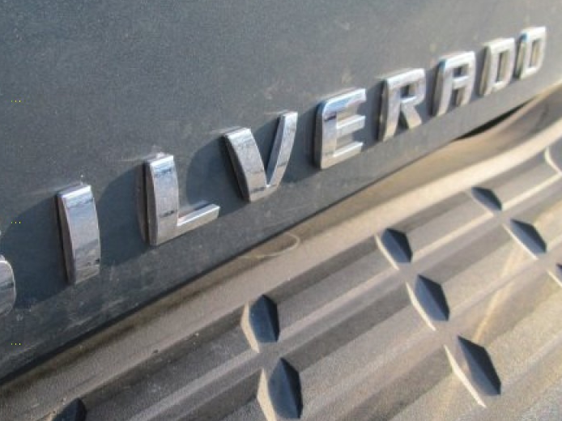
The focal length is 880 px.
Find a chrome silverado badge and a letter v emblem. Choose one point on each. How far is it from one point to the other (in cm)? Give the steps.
Chrome silverado badge: at (161, 206), depth ~ 37.5 cm
Letter v emblem: at (254, 161), depth ~ 40.6 cm
Offset across the image ~ 4.5 cm
Depth offset = 40.6 - 37.5 = 3.1 cm
Total distance = sqrt(offset across the image**2 + depth offset**2) = sqrt(4.5**2 + 3.1**2) = 5.5 cm
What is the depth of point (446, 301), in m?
0.48
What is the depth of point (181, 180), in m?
0.38
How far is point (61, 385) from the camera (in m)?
0.40
